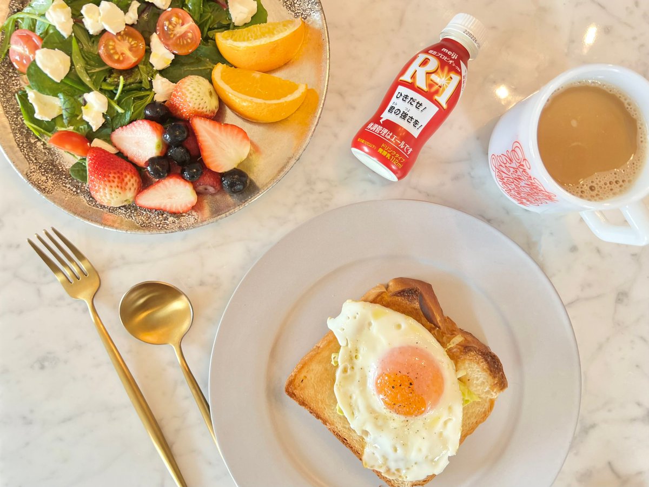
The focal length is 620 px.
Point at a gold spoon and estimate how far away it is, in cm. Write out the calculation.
Location: (162, 326)
Edges: (140, 283), (215, 440)
Apparent size = √((215 − 140)² + (440 − 283)²) = 174 px
Real size ≈ 10.8 cm
Distance = focal length × real size ÷ apparent size = 620 × 10.8 ÷ 174 = 38.5 cm
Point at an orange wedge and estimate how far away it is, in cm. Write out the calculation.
Location: (257, 93)
Edges: (211, 81), (301, 104)
Apparent size = √((301 − 211)² + (104 − 81)²) = 93 px
Real size ≈ 5.5 cm
Distance = focal length × real size ÷ apparent size = 620 × 5.5 ÷ 93 = 36.7 cm
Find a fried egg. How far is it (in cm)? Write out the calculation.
Location: (396, 392)
Edges: (361, 302), (429, 473)
Apparent size = √((429 − 361)² + (473 − 302)²) = 184 px
Real size ≈ 10.7 cm
Distance = focal length × real size ÷ apparent size = 620 × 10.7 ÷ 184 = 36.1 cm
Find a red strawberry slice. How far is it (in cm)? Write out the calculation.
Location: (168, 195)
Edges: (135, 198), (195, 192)
Apparent size = √((195 − 135)² + (198 − 192)²) = 60 px
Real size ≈ 3.6 cm
Distance = focal length × real size ÷ apparent size = 620 × 3.6 ÷ 60 = 37.2 cm
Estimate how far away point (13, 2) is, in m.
0.371
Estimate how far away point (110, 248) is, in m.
0.394
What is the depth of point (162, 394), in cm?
39.3
